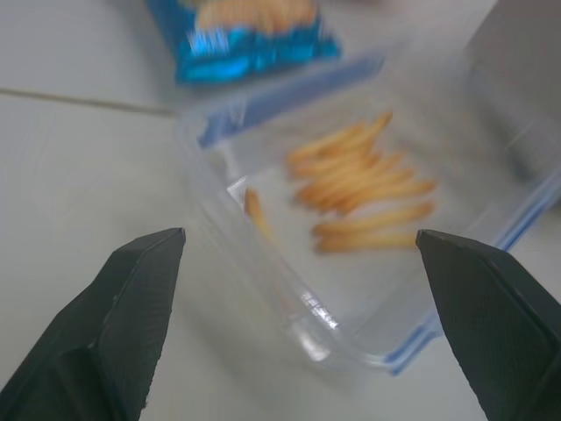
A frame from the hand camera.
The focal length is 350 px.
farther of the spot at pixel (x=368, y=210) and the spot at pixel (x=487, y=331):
the spot at pixel (x=368, y=210)
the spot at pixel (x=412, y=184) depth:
233 millimetres
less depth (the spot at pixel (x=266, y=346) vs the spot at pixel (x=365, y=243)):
the spot at pixel (x=266, y=346)
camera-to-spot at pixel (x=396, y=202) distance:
224 millimetres
